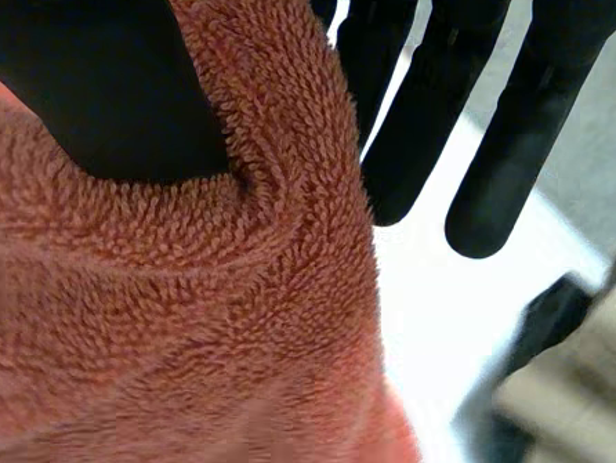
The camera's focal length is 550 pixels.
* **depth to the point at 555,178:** 63.8 cm.
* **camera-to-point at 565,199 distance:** 64.0 cm.
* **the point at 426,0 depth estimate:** 64.9 cm.
